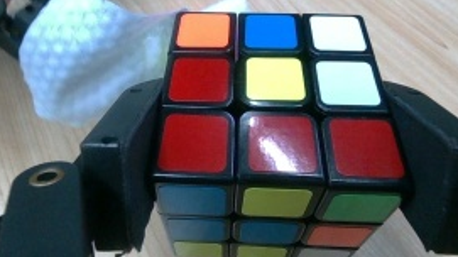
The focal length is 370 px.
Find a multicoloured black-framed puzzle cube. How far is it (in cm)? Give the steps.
Position in the image: (279, 166)
Edge pixels: (159, 134), (395, 141)
Size in the image = sqrt((395 - 159)^2 + (141 - 134)^2) = 236 px
Real size: about 4.9 cm
Depth = focal length * real size / size in the image = 370 * 4.9 / 236 = 7.7 cm
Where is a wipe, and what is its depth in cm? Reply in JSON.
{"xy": [95, 46], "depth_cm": 11.3}
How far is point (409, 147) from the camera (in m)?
0.073
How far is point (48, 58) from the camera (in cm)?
11.2
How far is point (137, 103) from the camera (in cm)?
7.4
